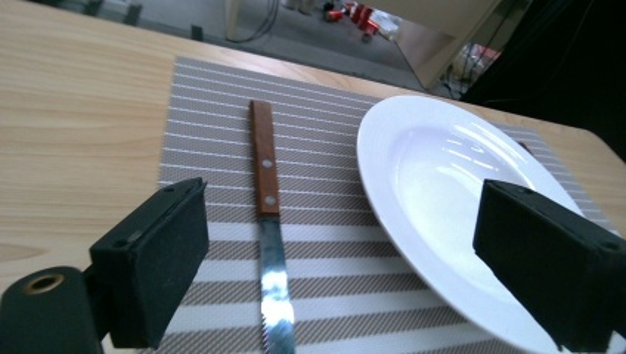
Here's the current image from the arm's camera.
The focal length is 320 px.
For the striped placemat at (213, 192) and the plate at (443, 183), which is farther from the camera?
The plate
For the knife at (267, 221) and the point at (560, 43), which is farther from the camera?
The point at (560, 43)
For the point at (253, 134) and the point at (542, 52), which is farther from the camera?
The point at (542, 52)
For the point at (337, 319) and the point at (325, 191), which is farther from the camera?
The point at (325, 191)
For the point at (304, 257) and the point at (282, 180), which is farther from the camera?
The point at (282, 180)
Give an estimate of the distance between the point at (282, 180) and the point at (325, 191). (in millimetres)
Around 32mm
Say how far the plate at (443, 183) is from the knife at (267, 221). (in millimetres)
Around 162mm
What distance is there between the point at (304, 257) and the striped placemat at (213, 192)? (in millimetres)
Around 67mm
